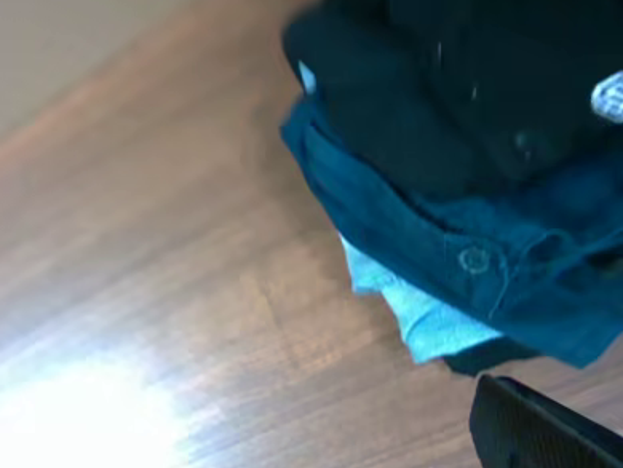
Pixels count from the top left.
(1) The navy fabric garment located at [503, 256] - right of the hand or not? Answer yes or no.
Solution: yes
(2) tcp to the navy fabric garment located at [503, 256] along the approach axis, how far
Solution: 17.0 cm
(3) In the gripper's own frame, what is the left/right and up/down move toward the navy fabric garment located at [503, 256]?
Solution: right: 14.3 cm / down: 6.7 cm
